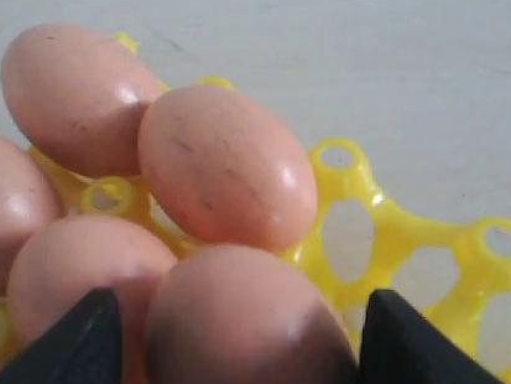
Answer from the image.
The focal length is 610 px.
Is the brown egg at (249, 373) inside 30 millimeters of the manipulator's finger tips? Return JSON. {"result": true}
